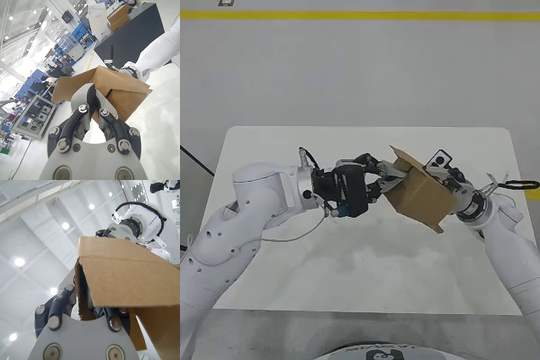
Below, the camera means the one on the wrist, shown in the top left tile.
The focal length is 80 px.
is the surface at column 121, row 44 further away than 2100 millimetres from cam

nope

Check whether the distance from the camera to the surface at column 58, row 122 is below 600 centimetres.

yep

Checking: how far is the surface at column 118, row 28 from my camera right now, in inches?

Around 34.2 inches.

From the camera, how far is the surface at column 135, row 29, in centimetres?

Looks like 80.0 centimetres.

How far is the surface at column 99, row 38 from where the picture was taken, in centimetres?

About 103.7 centimetres from the camera.

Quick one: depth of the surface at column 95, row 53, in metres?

About 4.218 metres.

